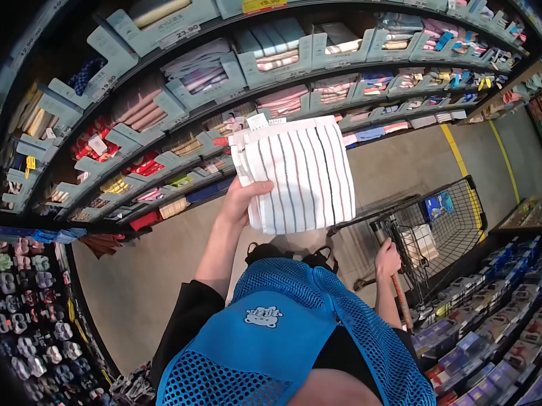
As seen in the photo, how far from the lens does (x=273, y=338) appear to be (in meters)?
0.213

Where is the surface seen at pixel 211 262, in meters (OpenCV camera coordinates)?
(-0.114, 0.111, 0.370)

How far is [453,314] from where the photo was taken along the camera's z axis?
31.08 inches

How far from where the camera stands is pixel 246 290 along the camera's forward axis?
464 millimetres

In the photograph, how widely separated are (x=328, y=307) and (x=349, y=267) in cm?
118.6

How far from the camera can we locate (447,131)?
139.1 centimetres

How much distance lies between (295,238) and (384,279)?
3.240ft

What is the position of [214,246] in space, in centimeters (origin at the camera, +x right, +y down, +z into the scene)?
(-10.4, 7.9, 36.7)

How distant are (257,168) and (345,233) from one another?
1.296 m

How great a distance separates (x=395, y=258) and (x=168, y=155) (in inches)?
35.90

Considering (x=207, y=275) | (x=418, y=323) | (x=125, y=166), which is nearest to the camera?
(x=207, y=275)

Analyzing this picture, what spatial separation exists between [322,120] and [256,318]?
1.018 feet

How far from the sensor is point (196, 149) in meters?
0.807

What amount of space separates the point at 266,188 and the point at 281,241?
1.158 meters

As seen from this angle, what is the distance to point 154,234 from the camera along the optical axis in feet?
5.566

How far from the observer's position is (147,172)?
31.76 inches

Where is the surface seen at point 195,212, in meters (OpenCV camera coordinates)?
(-0.649, 0.079, 1.706)

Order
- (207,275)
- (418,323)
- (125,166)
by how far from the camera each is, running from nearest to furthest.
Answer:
(207,275), (418,323), (125,166)

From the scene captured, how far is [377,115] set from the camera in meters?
1.011

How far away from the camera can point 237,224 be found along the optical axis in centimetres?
36.8

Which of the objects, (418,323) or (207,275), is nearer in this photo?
(207,275)
